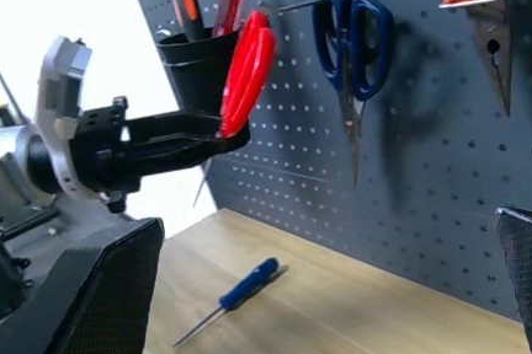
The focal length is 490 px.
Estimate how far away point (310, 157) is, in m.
0.532
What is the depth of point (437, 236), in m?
0.428
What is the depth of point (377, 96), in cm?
40.4
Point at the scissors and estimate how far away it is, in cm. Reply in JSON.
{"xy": [355, 27], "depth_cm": 35.1}
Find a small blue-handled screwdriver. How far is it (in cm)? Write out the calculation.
Location: (270, 271)
Edge pixels: (172, 344), (279, 263)
Apparent span = √((279 − 172)² + (344 − 263)²) = 134 px
Physical span ≈ 15.2 cm
Depth = focal length × physical span / apparent span = 490 × 15.2 / 134 = 55.6 cm
